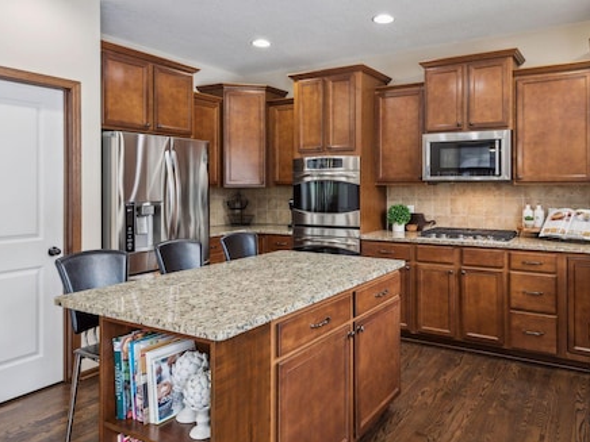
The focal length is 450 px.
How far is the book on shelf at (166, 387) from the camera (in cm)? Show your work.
Edges: (175, 340), (156, 424)
Actual size: about 31.5 cm
Apparent size = sqrt((175 - 156)^2 + (424 - 340)^2) = 86 px
Depth = focal length * actual size / apparent size = 450 * 31.5 / 86 = 164.8 cm
